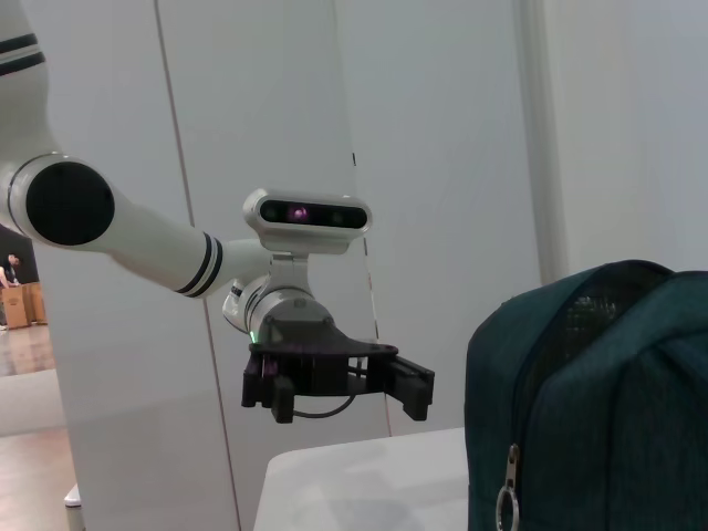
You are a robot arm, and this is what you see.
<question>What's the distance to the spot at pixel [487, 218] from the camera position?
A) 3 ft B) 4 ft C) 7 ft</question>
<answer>B) 4 ft</answer>
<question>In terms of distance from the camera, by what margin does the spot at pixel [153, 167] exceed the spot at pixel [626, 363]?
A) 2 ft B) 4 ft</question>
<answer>B) 4 ft</answer>
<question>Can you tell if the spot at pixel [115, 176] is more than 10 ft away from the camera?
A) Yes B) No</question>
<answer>B) No</answer>
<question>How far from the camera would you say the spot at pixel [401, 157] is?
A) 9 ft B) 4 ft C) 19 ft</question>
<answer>B) 4 ft</answer>
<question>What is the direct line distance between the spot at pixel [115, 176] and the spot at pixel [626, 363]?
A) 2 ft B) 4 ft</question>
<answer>B) 4 ft</answer>
